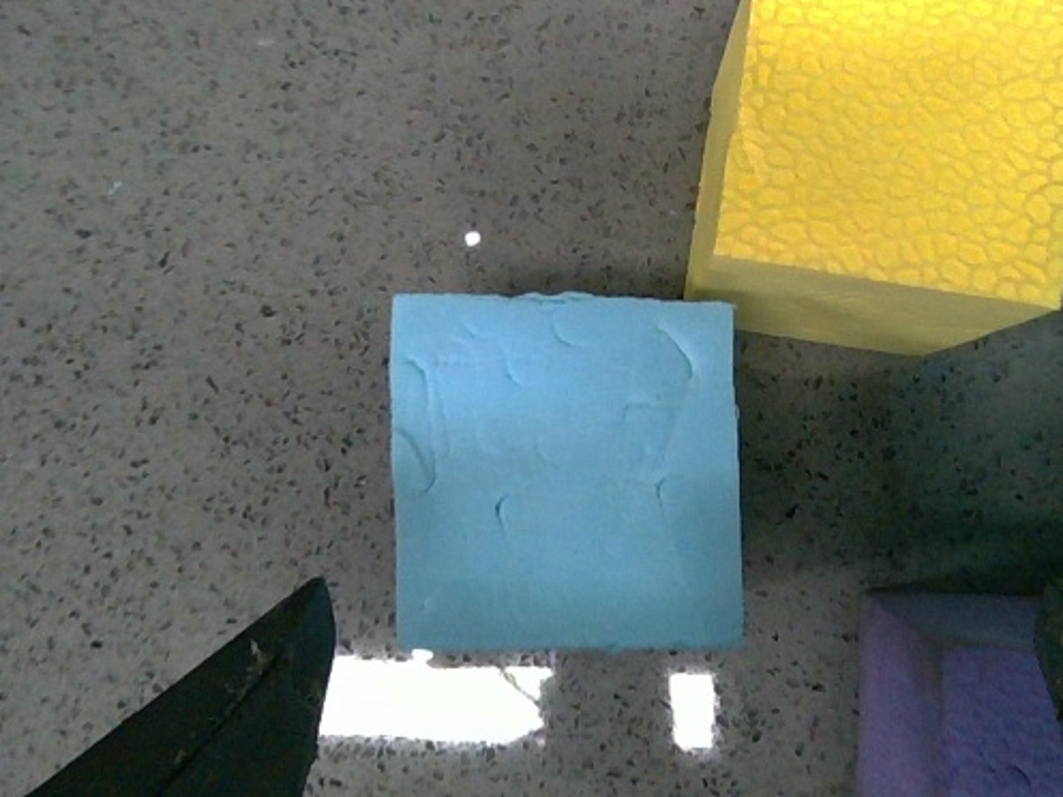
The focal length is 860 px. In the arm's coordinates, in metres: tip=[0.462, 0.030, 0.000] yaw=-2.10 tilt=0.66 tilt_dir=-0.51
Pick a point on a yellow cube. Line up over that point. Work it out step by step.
Yellow cube: pixel (886, 196)
Spot straight below the gripper: (648, 581)
Gap right in the image: about 0.038 m
Gap up in the image: about 0.064 m
Image right, in the arm's axes = (cos(yaw), sin(yaw)) = (cos(-2.10), sin(-2.10)) = (-0.505, -0.863)
Image up, in the arm's axes = (-sin(yaw), cos(yaw)) = (0.863, -0.505)
Move = gap right * image right + gap up * image up = 0.038 * (-0.505, -0.863) + 0.064 * (0.863, -0.505) = (0.036, -0.065) m
Goal = tip + move = (0.462, 0.030) + (0.036, -0.065) = (0.498, -0.035) m
Distance to move = sqrt(0.036^2 + (-0.065)^2) = 0.074 m
Lined up to begin with (within 0.02 m)? 0.074 >= 0.02, so no
